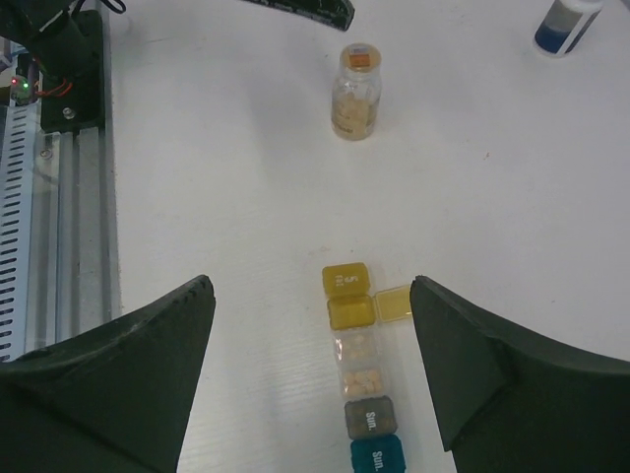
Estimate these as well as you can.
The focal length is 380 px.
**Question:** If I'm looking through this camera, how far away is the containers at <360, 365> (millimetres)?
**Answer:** About 333 millimeters.

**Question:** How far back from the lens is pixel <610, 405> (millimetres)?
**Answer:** About 52 millimeters.

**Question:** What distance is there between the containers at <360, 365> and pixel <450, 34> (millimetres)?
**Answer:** About 442 millimeters.

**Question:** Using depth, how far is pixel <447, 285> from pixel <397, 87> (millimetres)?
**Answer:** About 253 millimeters.

